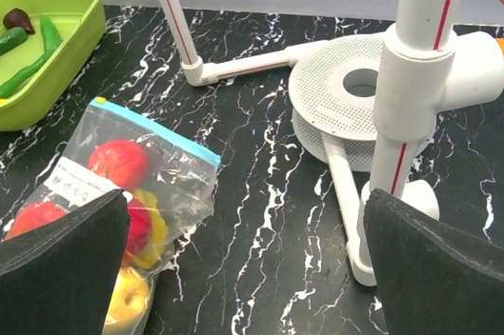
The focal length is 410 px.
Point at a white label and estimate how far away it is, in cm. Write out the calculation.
Location: (73, 183)
Endpoints: (71, 204), (89, 171)
Apparent span = sqrt((89 - 71)^2 + (204 - 171)^2) = 38 px
Physical span ≈ 4.1 cm
Distance from the camera = focal length * physical span / apparent span = 410 * 4.1 / 38 = 44.2 cm
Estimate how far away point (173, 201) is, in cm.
45.0
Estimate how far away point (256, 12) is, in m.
0.799
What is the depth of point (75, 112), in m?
0.697
